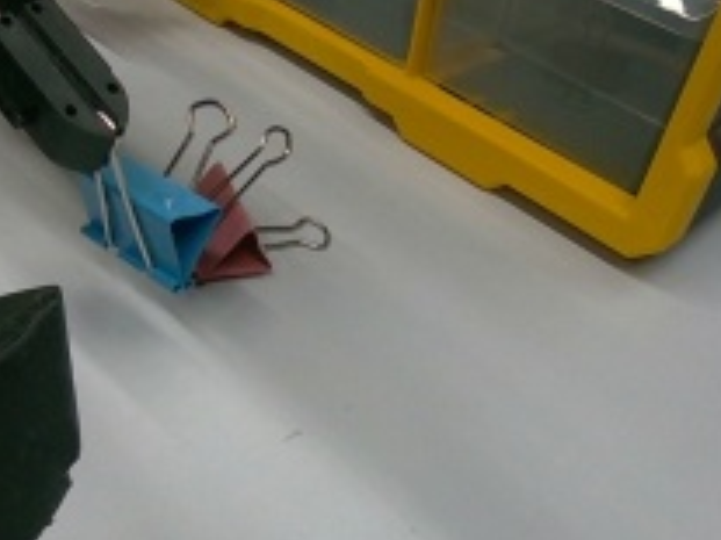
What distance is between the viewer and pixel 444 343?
245 millimetres

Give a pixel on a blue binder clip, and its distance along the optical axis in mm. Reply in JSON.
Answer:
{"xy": [158, 224], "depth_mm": 227}

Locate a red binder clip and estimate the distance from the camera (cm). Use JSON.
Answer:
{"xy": [235, 245], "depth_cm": 24.5}

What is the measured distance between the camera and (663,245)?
0.888 feet

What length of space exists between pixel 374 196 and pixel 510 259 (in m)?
0.060

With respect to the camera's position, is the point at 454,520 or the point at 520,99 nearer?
the point at 454,520

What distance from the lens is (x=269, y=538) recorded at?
0.184 meters

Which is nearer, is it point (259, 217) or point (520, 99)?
point (259, 217)

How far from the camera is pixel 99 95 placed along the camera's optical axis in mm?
199

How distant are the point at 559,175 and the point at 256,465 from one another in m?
0.163

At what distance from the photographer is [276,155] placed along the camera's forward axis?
32.0 centimetres

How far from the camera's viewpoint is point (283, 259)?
266mm

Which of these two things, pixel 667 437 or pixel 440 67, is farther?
pixel 440 67

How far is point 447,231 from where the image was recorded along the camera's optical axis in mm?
293

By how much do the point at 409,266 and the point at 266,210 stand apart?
59 mm

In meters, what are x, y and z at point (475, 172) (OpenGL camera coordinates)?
(0.048, 0.041, -0.317)

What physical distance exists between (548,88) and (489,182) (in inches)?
1.75

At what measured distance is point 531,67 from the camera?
297mm

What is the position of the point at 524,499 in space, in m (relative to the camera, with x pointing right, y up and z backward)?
(0.044, -0.062, -0.202)
